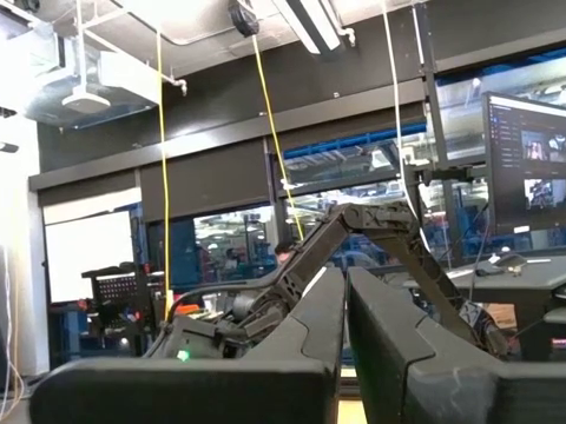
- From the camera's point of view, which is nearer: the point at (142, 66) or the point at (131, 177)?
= point at (142, 66)
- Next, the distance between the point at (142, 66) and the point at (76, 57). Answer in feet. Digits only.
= 1.5
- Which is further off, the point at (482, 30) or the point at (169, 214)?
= point at (169, 214)
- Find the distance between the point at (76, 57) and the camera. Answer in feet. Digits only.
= 9.2
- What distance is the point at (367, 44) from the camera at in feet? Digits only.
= 9.8
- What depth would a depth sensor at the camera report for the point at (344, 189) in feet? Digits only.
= 10.3
